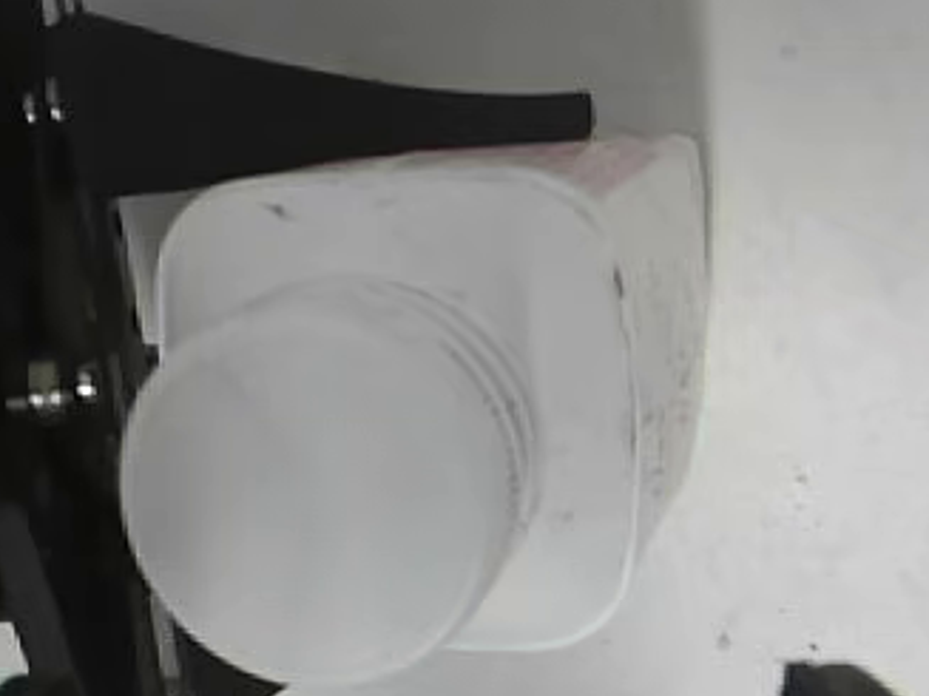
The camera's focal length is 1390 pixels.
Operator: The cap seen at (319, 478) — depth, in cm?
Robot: 14 cm
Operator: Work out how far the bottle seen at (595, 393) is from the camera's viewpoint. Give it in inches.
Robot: 6 in
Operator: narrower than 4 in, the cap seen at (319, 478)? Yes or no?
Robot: yes
